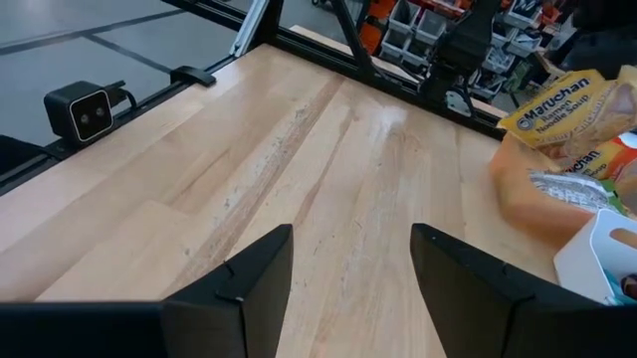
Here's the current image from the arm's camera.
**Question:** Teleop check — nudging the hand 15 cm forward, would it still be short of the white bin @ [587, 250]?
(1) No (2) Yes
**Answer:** (2)

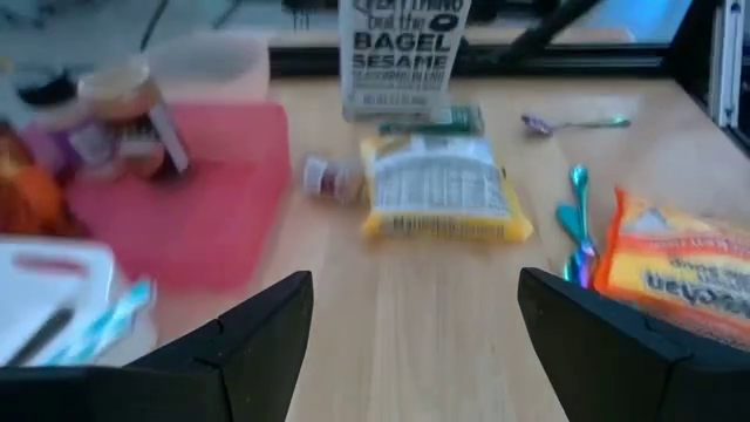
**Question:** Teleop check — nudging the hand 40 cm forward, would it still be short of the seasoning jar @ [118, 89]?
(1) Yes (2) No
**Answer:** (2)

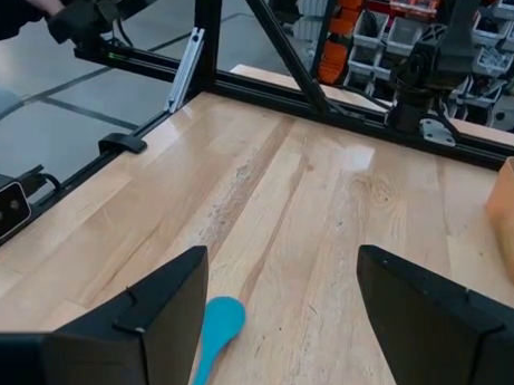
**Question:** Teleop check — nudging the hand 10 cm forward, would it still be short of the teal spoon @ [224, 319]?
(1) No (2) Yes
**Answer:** (2)

